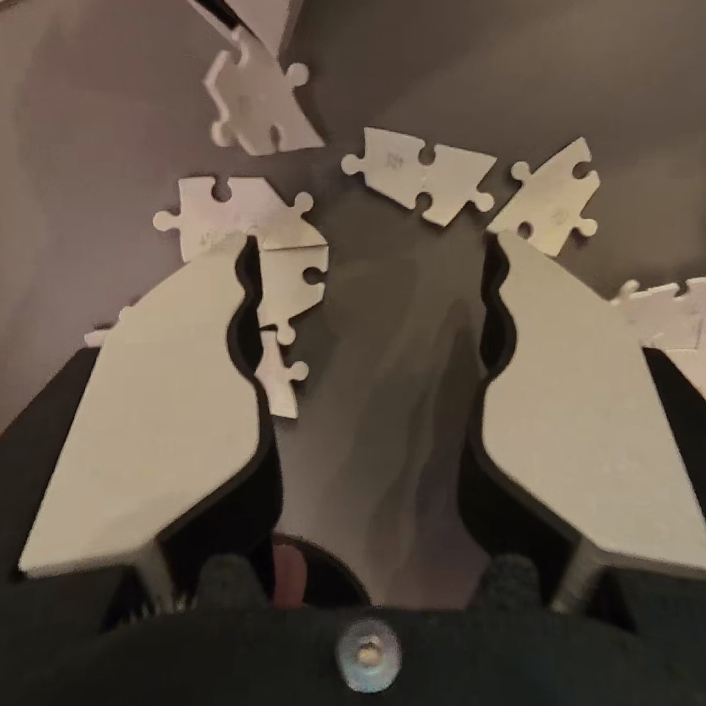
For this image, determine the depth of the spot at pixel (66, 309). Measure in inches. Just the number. 6.2
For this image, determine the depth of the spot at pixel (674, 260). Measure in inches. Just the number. 7.0
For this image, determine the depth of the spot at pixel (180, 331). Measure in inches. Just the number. 3.7
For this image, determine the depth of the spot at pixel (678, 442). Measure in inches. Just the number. 2.9
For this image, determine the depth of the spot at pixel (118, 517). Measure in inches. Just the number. 2.7
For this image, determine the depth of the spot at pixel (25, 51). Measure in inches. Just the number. 5.3
